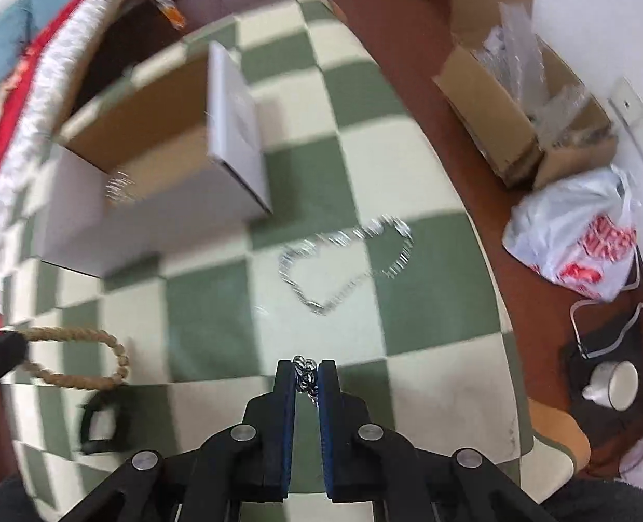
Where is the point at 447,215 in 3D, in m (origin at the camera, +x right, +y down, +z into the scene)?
(0.080, -0.030, 0.192)

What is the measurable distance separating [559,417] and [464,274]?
17.4 cm

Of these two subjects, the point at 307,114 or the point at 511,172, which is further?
the point at 511,172

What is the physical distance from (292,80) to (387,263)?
0.603ft

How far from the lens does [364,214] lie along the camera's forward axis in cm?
20.3

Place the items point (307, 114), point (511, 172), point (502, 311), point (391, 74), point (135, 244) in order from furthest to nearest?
point (391, 74) → point (511, 172) → point (307, 114) → point (135, 244) → point (502, 311)

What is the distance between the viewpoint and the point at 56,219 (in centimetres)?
20.1

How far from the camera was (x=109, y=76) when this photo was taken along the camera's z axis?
1168 millimetres

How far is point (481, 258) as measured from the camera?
0.594 feet

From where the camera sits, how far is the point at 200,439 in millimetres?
184

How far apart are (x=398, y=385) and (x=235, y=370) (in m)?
0.103

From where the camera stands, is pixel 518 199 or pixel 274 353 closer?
pixel 274 353

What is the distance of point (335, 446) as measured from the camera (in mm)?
72

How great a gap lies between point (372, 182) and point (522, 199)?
520mm

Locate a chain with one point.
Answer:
(304, 373)

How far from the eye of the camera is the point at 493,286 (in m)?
0.176

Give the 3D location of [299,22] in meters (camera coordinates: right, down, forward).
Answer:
(-0.020, -0.263, 0.278)

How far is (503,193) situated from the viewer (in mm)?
627
